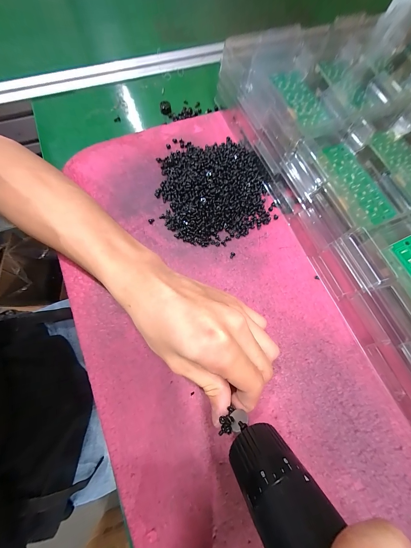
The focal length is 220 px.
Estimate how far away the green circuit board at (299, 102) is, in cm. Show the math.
Endpoints: (283, 72), (315, 125)
True span ~ 7.0 cm
Apparent span = sqrt((315 - 283)**2 + (125 - 72)**2) = 62 px
Distance from the camera = focal length * true span / apparent span = 220 * 7.0 / 62 = 24.8 cm
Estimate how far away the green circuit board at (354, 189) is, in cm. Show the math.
Endpoints: (326, 147), (385, 221)
True span ~ 9.5 cm
Apparent span = sqrt((385 - 326)**2 + (221 - 147)**2) = 95 px
Distance from the camera = focal length * true span / apparent span = 220 * 9.5 / 95 = 22.0 cm
